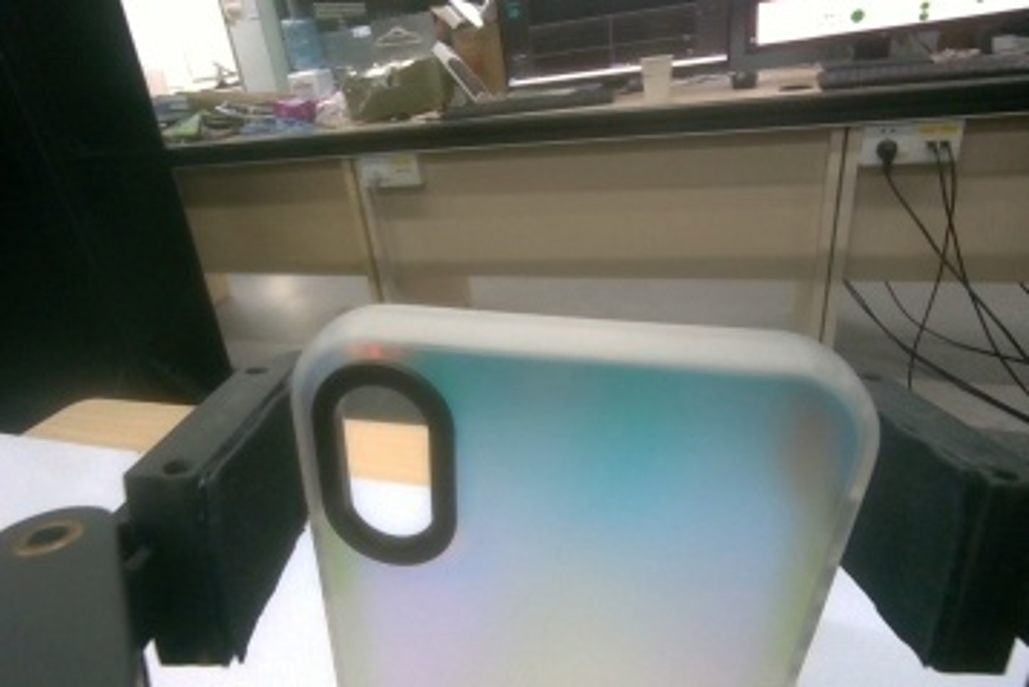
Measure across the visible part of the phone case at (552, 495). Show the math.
Actual span ≈ 6.7 cm
Edge pixels: (306, 495), (863, 495)
Apparent span = 863 - 306 = 557 px
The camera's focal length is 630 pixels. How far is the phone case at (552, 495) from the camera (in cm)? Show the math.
Distance from the camera = focal length * actual span / apparent span = 630 * 6.7 / 557 = 7.6 cm
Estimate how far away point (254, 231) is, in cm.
189.2
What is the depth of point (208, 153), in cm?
153.6
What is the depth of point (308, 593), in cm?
36.3
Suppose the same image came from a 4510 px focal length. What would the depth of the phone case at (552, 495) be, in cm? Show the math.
Distance from the camera = focal length * actual span / apparent span = 4510 * 6.7 / 557 = 54.2 cm
